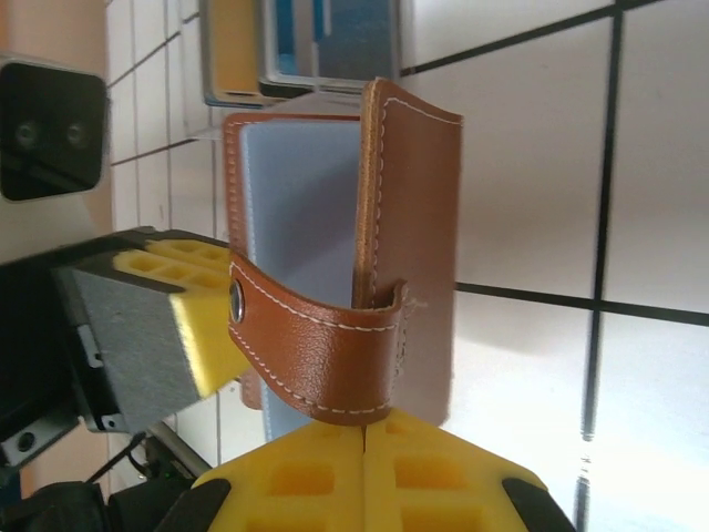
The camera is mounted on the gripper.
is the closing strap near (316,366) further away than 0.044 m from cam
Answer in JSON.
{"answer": true}
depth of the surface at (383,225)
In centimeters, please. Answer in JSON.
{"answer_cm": 8.7}
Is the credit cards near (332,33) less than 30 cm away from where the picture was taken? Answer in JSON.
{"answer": true}
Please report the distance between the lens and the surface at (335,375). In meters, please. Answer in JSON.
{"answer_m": 0.075}
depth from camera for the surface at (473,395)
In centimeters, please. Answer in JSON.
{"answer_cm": 19.4}
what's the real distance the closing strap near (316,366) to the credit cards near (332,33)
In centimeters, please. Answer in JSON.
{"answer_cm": 16.9}
